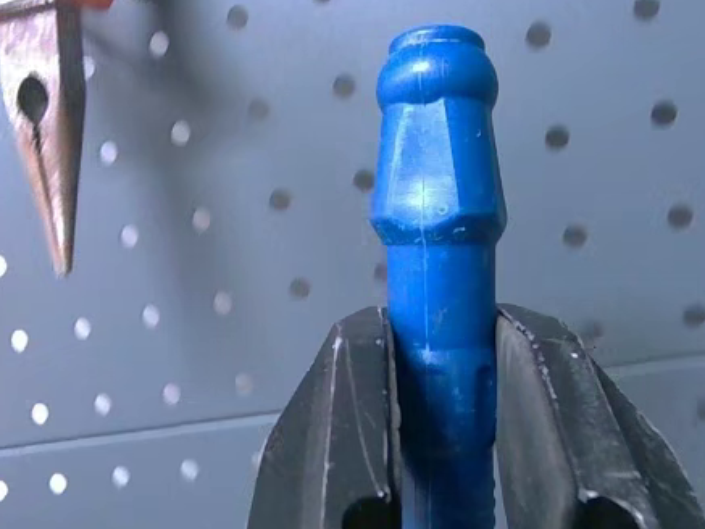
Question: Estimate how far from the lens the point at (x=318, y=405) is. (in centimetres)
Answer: 7.4

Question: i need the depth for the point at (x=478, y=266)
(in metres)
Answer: 0.090

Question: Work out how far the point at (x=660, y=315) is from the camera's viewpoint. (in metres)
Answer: 0.158

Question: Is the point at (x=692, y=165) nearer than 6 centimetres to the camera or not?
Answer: no

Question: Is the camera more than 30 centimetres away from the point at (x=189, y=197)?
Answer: no

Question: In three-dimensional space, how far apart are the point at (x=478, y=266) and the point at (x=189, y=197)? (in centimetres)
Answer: 11.7

